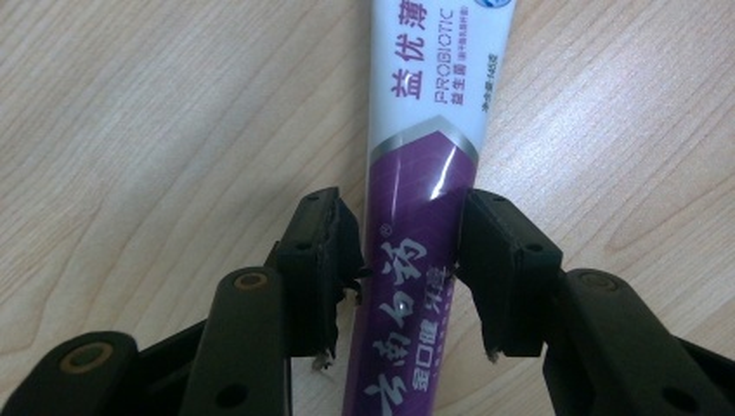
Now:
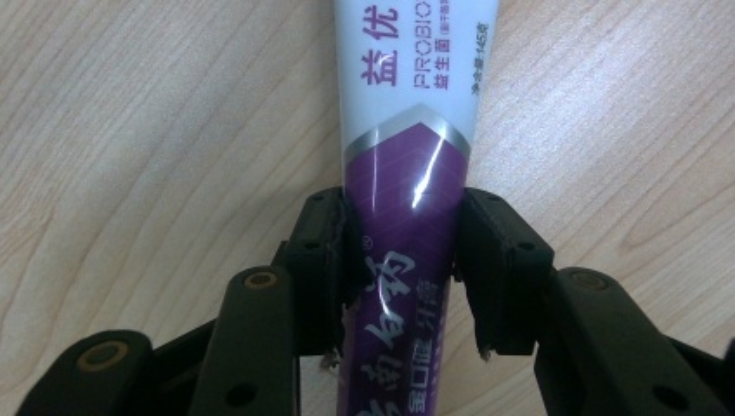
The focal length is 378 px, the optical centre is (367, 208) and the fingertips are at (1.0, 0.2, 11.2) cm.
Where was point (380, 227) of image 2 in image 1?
[399, 217]
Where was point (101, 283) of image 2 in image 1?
[137, 270]
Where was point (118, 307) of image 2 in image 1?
[151, 293]
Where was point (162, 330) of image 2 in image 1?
[188, 317]
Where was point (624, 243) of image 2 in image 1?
[608, 247]
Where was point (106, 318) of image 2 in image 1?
[139, 302]
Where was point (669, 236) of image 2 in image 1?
[648, 241]
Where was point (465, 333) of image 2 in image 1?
[468, 325]
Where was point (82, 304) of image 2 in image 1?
[118, 288]
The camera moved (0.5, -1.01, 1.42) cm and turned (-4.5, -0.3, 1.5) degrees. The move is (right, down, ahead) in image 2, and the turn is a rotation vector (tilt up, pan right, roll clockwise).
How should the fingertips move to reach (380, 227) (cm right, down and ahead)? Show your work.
Match in image 1: (399, 217)
Lens distortion: small
With the camera's turn undone = (399, 217) rotated by (4.5, 0.3, -1.5) degrees = (401, 186)
Shift in y = 186 - 227 = -41 px
Pixels from centre = 186 - 208 = -22 px
Depth = (focal length × move down - pixels from centre × move ahead) / shift = (378 × (-1.01) - (-22) × 1.42) / (-41) = (-381.78 - (-31.24)) / (-41) = -350.54 / (-41) = 8.5 cm
Right of the camera = (x - centre x) × depth / focal length = (380 - 367) × 8.5 / 378 = 0.3 cm
Down from the camera = (y - centre y) × depth / focal length = (227 - 208) × 8.5 / 378 = 0.4 cm
Offset = (right, down, depth) - fingertips = (0.3, 0.4, 8.5) - (1.0, 0.2, 11.2) = (-0.7, 0.2, -2.7) cm
Is that point where the fingertips would close? maybe
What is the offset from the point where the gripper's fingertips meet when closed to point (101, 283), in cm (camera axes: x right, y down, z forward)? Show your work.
Match in image 1: (137, 270)
Lens distortion: small
With the camera's turn undone = (137, 270) rotated by (4.5, 0.3, -1.5) degrees = (143, 246)
Shift in x = 143 - 101 = 42 px
Pixels from centre = 143 - 367 = -224 px
Depth = (focal length × move right - pixels from centre × move ahead) / shift = (378 × 0.5 - (-224) × 1.42) / 42 = (189 - (-318.08)) / 42 = 507.08 / 42 = 12.1 cm
Right of the camera = (x - centre x) × depth / focal length = (101 - 367) × 12.1 / 378 = -8.5 cm
Down from the camera = (y - centre y) × depth / focal length = (283 - 208) × 12.1 / 378 = 2.4 cm
Offset = (right, down, depth) - fingertips = (-8.5, 2.4, 12.1) - (1.0, 0.2, 11.2) = (-9.5, 2.2, 0.9) cm
Is that point where the fingertips would close? no
